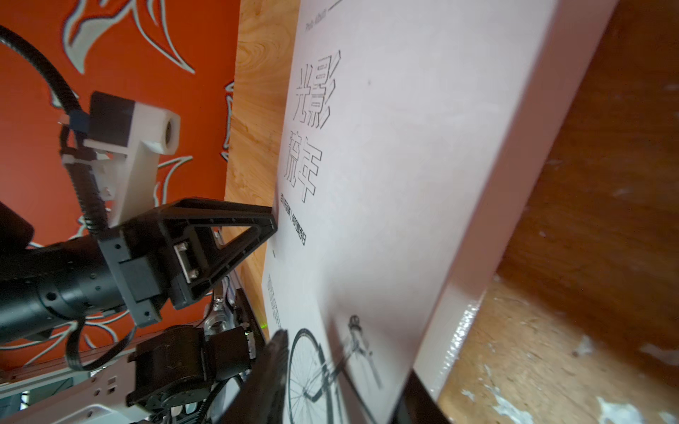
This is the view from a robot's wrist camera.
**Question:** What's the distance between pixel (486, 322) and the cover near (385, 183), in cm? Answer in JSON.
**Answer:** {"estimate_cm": 9.6}

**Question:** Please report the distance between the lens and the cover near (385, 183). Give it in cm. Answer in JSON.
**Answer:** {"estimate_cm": 7.2}

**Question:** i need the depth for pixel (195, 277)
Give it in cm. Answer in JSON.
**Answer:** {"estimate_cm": 17.5}

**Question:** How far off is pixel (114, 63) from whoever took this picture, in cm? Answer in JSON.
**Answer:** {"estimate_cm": 41.1}

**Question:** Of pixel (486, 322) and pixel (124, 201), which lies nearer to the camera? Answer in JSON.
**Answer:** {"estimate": "pixel (486, 322)"}

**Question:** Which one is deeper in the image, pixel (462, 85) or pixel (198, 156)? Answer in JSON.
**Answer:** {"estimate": "pixel (198, 156)"}

